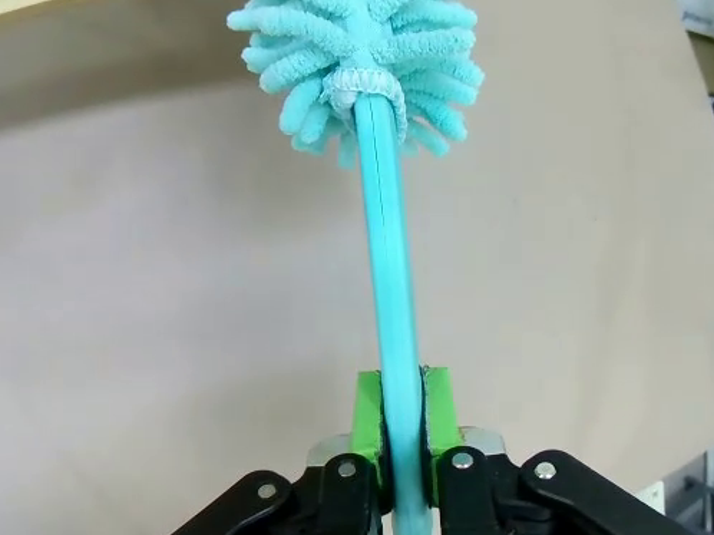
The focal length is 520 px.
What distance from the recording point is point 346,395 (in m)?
0.360

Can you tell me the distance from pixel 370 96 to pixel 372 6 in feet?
0.081

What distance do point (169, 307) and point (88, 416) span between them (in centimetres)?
9.8

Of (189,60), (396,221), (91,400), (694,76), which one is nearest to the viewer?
(396,221)

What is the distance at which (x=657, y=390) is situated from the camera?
1.402 feet

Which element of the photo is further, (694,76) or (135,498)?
(694,76)

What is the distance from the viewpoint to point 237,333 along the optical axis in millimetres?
346

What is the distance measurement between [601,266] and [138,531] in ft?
1.399

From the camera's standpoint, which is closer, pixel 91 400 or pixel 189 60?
pixel 91 400

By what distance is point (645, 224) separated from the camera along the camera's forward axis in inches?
17.13

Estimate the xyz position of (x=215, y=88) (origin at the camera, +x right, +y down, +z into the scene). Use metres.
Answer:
(-0.103, -0.130, 0.354)

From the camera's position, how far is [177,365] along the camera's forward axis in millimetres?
335

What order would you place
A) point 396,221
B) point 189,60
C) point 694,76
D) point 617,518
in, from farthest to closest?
point 694,76 > point 189,60 > point 396,221 > point 617,518

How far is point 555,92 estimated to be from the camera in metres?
0.421

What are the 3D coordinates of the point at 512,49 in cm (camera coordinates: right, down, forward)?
(13.6, -19.0, 41.4)

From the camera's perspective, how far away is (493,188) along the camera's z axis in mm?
398

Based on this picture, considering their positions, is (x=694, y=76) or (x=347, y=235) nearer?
(x=347, y=235)

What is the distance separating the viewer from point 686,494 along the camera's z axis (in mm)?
1455

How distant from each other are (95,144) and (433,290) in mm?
268

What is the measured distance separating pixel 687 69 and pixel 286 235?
47.7 cm

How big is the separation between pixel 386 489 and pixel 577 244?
35.1 centimetres

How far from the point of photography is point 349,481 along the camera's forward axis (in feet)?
0.326

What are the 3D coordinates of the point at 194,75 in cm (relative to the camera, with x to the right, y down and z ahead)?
(-12.0, -14.0, 35.1)
